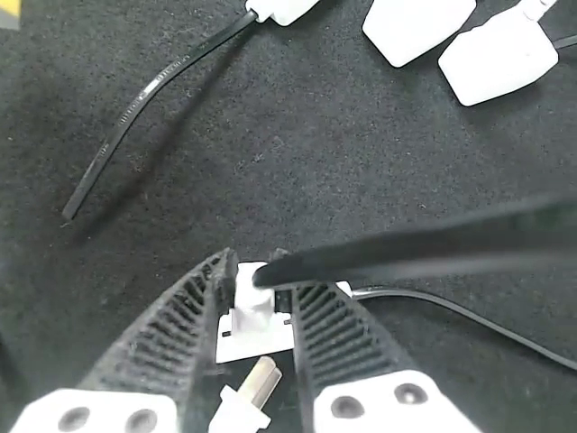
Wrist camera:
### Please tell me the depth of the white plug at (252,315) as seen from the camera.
4.7 inches

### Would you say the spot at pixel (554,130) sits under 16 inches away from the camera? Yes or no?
Yes

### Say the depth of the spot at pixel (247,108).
7.1 inches

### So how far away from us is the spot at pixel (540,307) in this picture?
6.8 inches

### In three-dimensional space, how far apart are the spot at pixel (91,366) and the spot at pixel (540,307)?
7.0 inches

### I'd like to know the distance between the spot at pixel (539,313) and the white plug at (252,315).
5.1 inches

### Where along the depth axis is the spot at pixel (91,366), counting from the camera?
5.8 inches

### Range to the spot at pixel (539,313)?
6.8 inches

